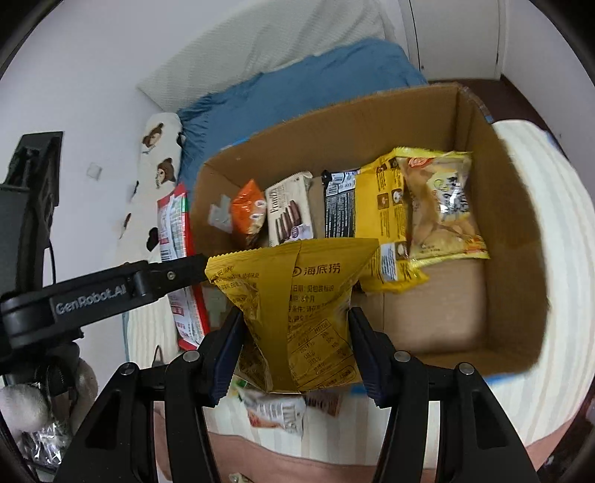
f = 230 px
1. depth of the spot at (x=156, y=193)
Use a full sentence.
Judging by eye, the spot at (x=156, y=193) is 85 centimeters from the camera.
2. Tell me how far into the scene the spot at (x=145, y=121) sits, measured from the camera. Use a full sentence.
Seen from the camera, the spot at (x=145, y=121) lies at a depth of 92 centimeters.
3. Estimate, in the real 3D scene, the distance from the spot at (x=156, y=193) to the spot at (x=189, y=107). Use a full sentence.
The real-world distance between the spot at (x=156, y=193) and the spot at (x=189, y=107) is approximately 63 centimeters.
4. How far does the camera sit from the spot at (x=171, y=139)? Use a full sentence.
The camera is separated from the spot at (x=171, y=139) by 91 centimeters.
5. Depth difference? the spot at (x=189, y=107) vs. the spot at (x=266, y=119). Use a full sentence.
The depth gap between the spot at (x=266, y=119) and the farther spot at (x=189, y=107) is 19 centimeters.
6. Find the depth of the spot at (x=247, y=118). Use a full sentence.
The estimated depth of the spot at (x=247, y=118) from the camera is 89 centimeters.
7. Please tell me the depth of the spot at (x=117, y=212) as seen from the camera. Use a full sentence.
Looking through the camera, the spot at (x=117, y=212) is about 79 centimeters away.
